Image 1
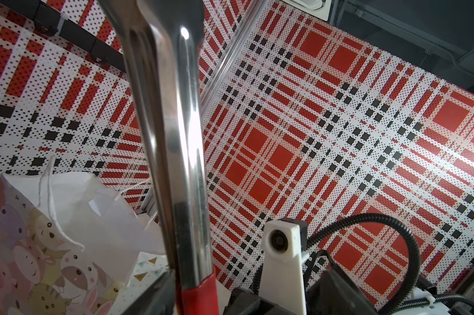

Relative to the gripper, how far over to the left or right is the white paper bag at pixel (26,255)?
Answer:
Left: 26.1 centimeters
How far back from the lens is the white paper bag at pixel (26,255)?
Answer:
23.1 centimeters
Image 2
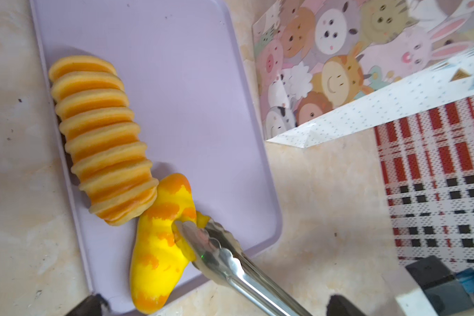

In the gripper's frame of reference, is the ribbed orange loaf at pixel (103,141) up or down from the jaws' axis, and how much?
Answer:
Up: 2.1 centimeters
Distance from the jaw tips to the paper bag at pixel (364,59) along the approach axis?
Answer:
23.8 centimeters
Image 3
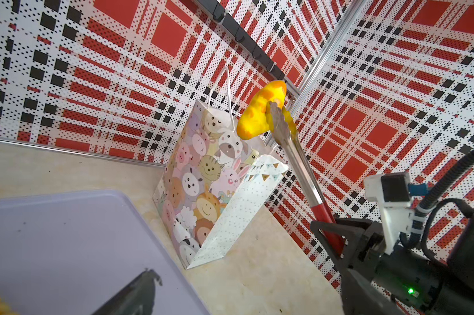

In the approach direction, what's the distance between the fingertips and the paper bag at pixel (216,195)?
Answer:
24.6 centimeters
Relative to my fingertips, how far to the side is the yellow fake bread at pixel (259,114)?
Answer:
Right: 2.4 centimeters
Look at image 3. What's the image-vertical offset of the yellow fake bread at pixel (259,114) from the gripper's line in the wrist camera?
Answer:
Up: 1.9 centimeters
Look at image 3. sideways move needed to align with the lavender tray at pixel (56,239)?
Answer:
Left: 29.7 centimeters
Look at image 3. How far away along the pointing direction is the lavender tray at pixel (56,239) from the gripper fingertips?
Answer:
17.0 centimeters
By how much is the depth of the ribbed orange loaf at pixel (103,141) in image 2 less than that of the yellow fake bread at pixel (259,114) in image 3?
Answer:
13.2 centimeters
